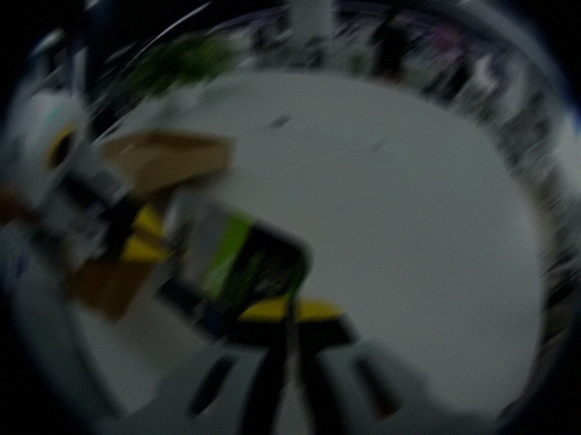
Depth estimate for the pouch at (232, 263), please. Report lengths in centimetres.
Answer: ~14.6 centimetres
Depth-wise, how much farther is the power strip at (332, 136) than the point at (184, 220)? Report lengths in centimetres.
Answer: ~17.7 centimetres
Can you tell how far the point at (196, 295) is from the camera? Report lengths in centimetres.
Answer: ~14.5 centimetres
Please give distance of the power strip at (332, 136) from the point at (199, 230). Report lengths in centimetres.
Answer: ~28.6 centimetres
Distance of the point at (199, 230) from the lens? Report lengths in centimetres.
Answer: ~15.1 centimetres
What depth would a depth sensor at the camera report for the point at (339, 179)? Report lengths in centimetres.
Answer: ~25.9 centimetres
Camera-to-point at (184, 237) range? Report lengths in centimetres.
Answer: ~15.2 centimetres
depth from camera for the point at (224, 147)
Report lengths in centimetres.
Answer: ~24.6 centimetres
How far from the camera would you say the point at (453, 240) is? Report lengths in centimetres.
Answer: ~18.3 centimetres
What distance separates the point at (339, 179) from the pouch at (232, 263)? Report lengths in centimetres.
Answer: ~18.4 centimetres
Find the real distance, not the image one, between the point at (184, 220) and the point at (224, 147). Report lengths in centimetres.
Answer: ~13.6 centimetres
